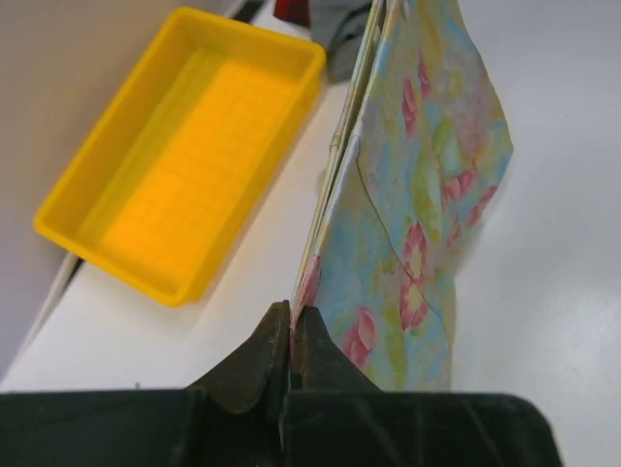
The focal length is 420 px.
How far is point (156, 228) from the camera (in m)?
0.56
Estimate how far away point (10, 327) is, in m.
0.55
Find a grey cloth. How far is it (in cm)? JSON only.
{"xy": [337, 21], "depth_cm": 55.0}
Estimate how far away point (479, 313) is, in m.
0.46
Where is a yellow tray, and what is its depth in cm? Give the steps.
Position in the image: (154, 199)
Opposite edges: (109, 271), (255, 27)
Size in pixels = sqrt((255 - 109)^2 + (271 - 27)^2) = 284 px
Physical size: about 36.6 cm
Distance = focal length * physical size / size in pixels = 420 * 36.6 / 284 = 54.1 cm
